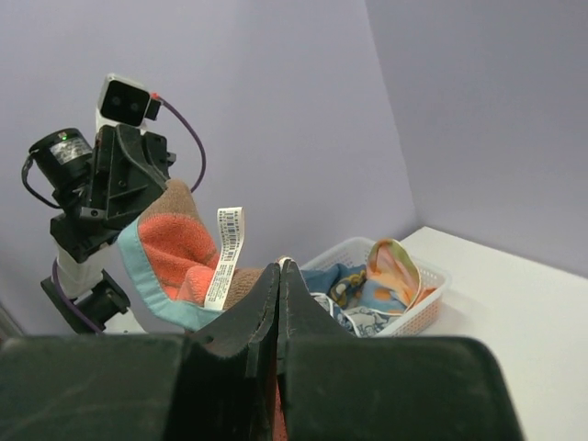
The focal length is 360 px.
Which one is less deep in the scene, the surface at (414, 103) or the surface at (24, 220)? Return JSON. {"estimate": "surface at (24, 220)"}
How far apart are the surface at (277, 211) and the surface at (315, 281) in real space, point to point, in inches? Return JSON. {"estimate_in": 8.1}
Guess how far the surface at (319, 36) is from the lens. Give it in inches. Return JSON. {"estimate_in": 34.1}
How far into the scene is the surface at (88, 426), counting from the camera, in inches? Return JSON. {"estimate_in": 1.2}
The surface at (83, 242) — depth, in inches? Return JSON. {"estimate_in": 17.1}
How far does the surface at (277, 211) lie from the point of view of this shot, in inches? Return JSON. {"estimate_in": 36.8}
